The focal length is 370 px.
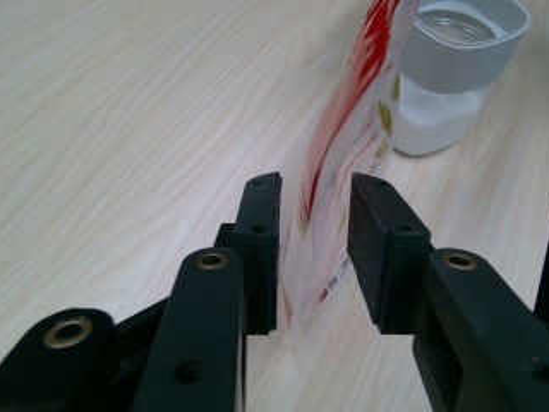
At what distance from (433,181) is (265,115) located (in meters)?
0.150

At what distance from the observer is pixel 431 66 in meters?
0.231

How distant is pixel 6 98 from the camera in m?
0.342

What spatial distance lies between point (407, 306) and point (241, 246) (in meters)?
0.040

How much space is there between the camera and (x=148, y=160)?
301 millimetres

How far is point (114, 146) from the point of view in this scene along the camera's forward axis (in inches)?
12.15

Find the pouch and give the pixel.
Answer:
[349,146]

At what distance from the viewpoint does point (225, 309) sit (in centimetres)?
6.2

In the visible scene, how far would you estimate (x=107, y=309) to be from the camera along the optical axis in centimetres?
23.6

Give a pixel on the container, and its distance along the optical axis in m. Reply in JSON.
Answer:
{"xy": [452, 78], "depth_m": 0.233}

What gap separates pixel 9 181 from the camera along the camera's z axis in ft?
0.957

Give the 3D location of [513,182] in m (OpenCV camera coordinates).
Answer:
(0.188, -0.018, 0.283)

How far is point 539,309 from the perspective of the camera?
32.1 centimetres

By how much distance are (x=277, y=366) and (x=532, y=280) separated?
0.178 metres

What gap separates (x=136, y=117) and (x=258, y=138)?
0.109m

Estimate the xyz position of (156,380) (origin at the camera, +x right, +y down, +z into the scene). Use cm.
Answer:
(-1.5, 2.3, 4.9)

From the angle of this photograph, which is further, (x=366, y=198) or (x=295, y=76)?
(x=295, y=76)

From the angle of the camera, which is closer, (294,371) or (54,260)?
(294,371)

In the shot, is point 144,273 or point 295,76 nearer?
point 144,273
